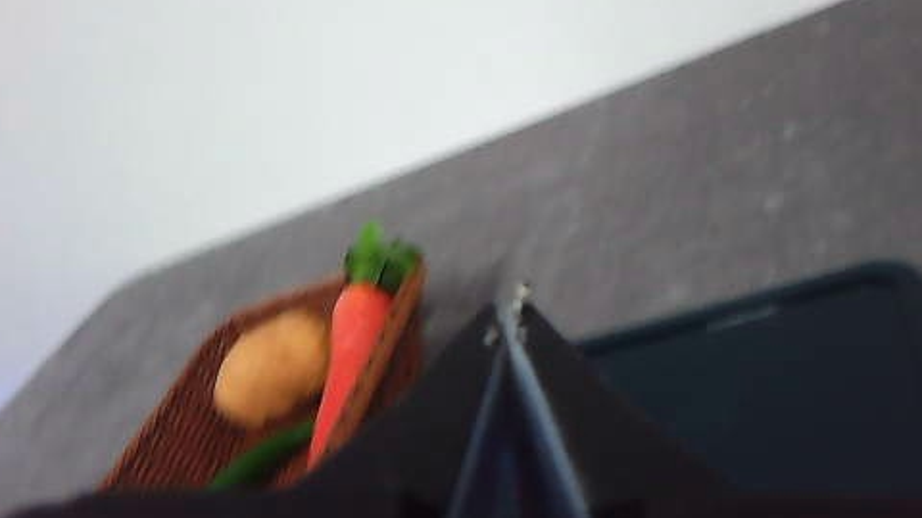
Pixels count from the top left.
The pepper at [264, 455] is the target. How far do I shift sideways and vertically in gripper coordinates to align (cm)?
Left by 15 centimeters and down by 28 centimeters.
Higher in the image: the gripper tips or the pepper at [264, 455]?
The gripper tips.
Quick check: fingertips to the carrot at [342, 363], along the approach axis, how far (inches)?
13 inches.
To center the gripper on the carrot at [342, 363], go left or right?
Left.
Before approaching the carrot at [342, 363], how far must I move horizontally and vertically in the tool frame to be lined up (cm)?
Left by 10 centimeters and down by 22 centimeters.
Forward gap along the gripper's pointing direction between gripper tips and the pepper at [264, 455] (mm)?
316 millimeters.
